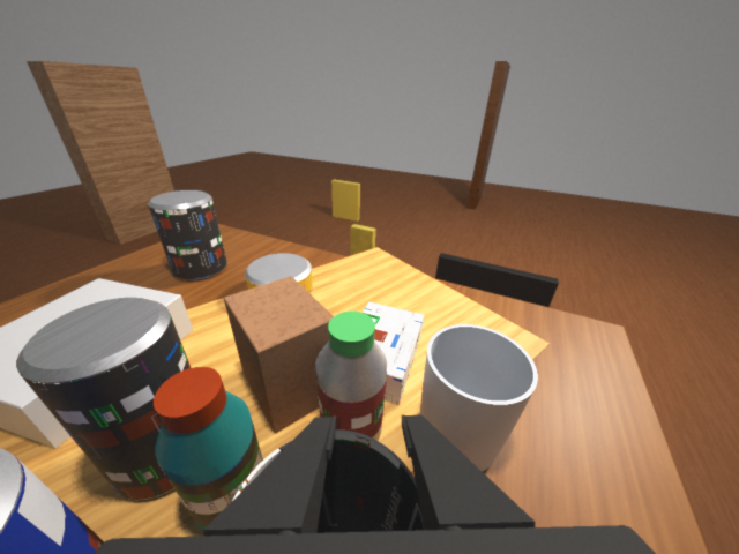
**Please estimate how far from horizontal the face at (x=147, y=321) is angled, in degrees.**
0°

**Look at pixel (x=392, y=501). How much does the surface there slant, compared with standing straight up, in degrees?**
6°

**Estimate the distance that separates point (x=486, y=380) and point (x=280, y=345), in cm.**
17 centimeters

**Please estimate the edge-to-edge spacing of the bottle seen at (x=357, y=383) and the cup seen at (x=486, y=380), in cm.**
3 centimeters

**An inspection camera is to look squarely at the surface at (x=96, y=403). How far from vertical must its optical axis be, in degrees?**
90°

